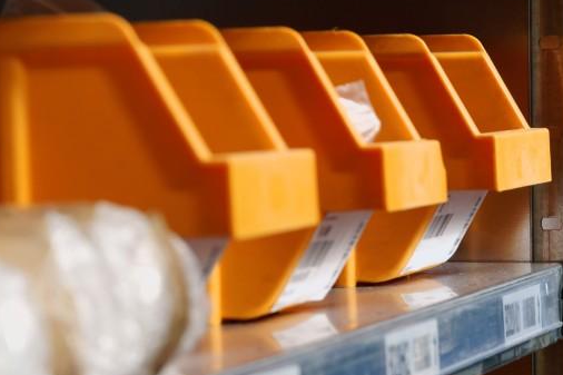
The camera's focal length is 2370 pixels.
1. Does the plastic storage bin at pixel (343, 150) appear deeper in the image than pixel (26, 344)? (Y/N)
Y
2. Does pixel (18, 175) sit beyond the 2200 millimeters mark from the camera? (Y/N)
N
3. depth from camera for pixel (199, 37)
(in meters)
1.344 meters
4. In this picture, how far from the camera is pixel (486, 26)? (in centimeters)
165.7 centimeters
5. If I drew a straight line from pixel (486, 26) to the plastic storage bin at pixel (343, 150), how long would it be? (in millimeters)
279 millimeters
